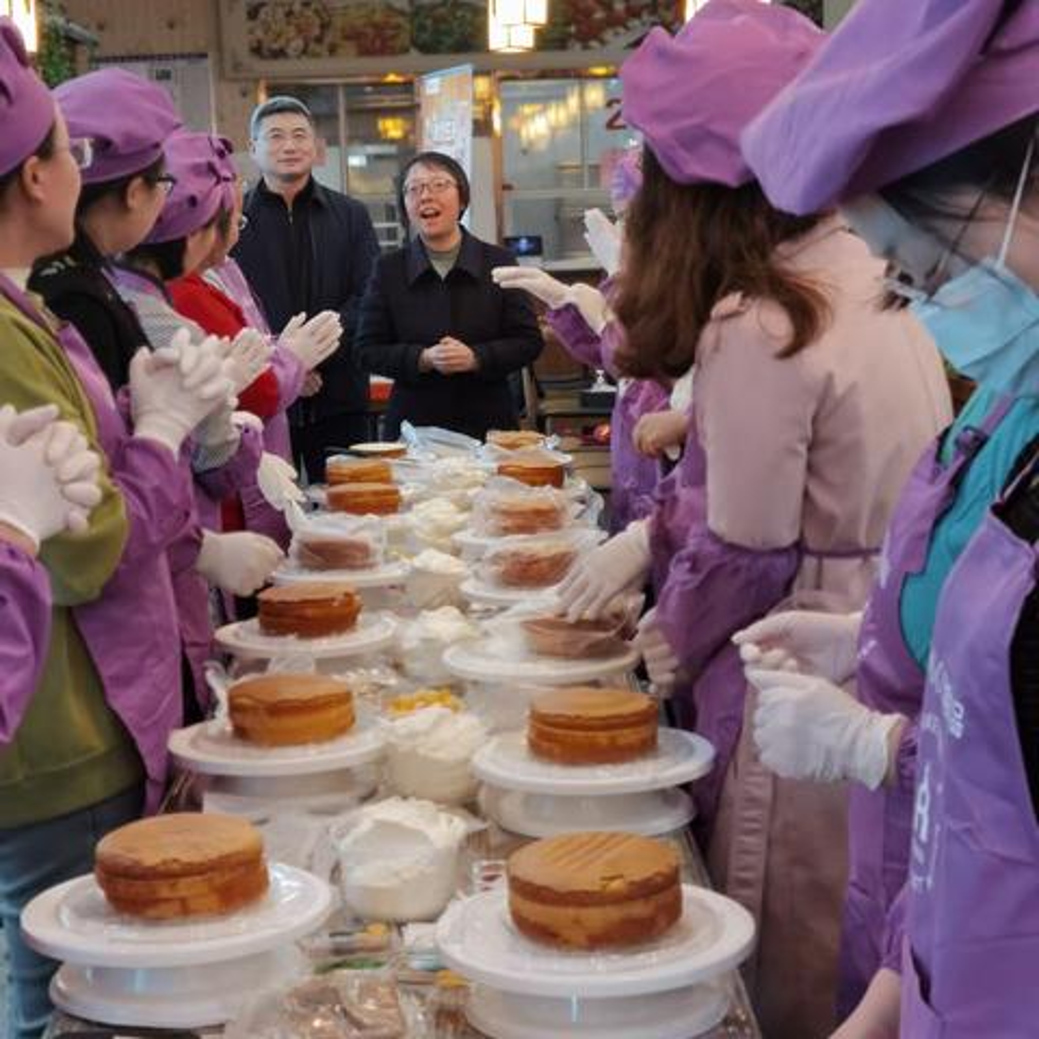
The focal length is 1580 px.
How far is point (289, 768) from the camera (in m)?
2.006
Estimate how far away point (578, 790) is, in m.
1.890
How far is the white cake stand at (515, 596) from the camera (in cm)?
283.4
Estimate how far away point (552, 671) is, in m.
2.350
